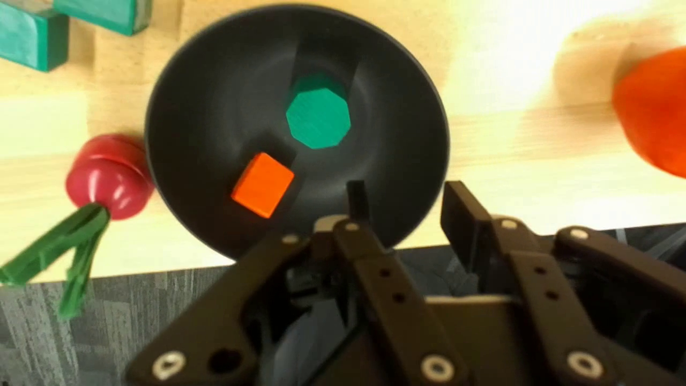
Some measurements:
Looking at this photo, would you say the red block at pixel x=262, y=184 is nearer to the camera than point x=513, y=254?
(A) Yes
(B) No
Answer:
B
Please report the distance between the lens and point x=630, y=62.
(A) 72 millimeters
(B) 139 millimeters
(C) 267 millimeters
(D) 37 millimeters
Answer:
C
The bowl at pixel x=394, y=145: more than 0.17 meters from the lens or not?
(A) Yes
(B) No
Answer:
A
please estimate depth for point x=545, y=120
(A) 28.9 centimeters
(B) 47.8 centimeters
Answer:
A
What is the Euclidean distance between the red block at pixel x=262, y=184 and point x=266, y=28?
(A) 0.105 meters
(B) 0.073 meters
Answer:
A
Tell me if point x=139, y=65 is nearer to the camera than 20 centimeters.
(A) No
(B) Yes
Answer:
A
